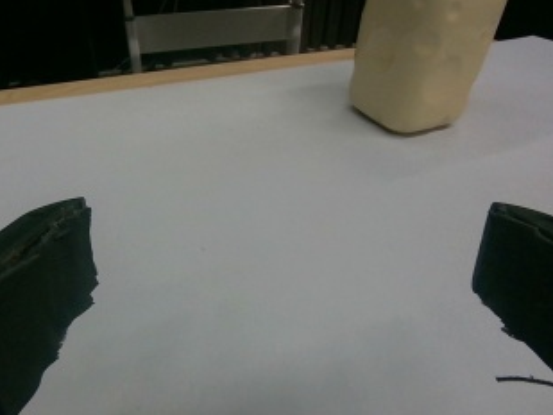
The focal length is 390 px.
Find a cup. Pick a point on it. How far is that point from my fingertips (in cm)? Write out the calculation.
Where the fingertips would meet: pixel (279, 226), depth ≈ 11.4 cm
Cup: pixel (426, 59), depth ≈ 28.7 cm
Ahead = object depth - fingertip depth = 28.7 - 11.4 = 17.3 cm
Right of the fingertips ≈ 12.4 cm
Down from the fingertips ≈ -11.2 cm
Distance = √(ahead² + right² + down²) = √(17.3² + 12.4² + (-11.2)²) = 24.1 cm
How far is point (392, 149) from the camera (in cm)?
31.4
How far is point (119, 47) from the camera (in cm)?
160.6
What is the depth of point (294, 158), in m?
0.30
